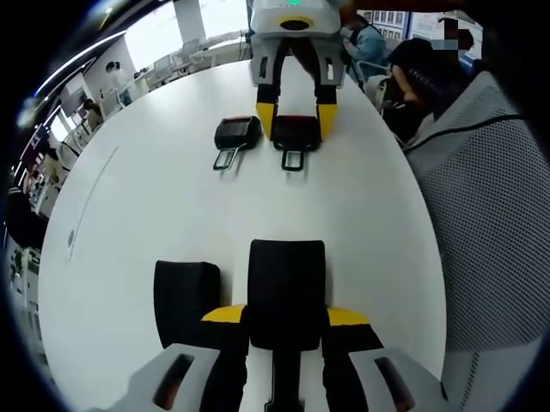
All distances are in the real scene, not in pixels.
The point at 229,125 to the point at 374,293, how far? No need to be exact. Spell it out.

nine inches

How far off is the point at 266,121 from the point at 161,190? No need to be exact. Spell it out.

six inches

Please tell me whether the point at 374,293 or the point at 406,148 is farther from the camera.

the point at 406,148

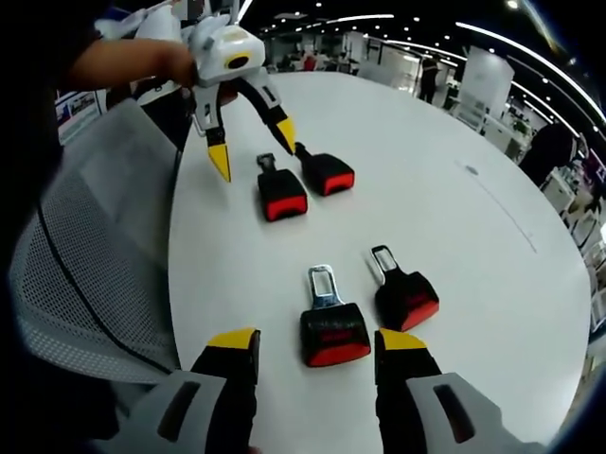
The point at 402,349 to the point at 229,303, how far? No need to be exact. Spell it out.

six inches

How far off is the point at 244,78 from the point at 358,251? No need to be exact. Spell it out.

ten inches

Please tell me whether the point at 312,178 or the point at 264,302 is farther from the camera.

the point at 312,178

